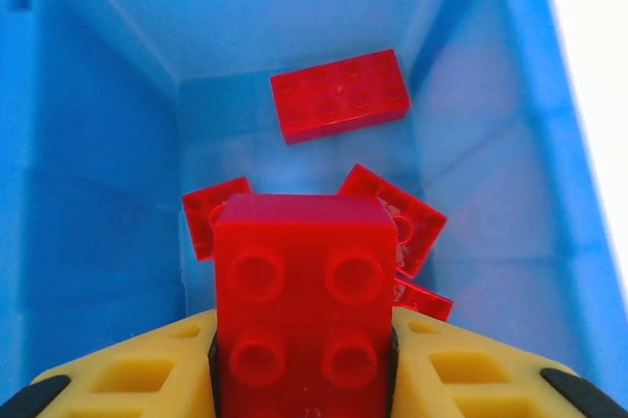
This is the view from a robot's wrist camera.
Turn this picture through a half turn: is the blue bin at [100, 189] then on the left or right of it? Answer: Right.
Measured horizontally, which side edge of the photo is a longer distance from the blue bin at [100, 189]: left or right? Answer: Right.
